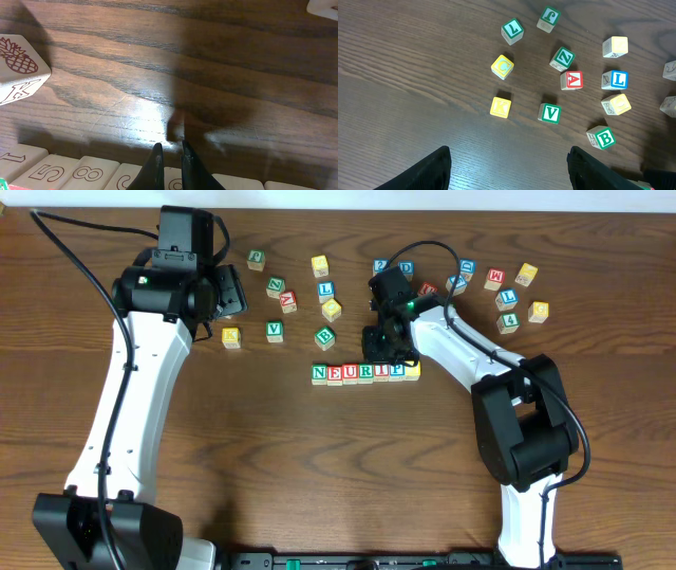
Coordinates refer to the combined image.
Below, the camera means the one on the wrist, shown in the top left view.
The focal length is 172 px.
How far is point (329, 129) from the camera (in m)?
0.084
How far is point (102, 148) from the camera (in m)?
0.119
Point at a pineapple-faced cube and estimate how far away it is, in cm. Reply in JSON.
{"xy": [15, 68], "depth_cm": 9.0}
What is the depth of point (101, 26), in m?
0.094
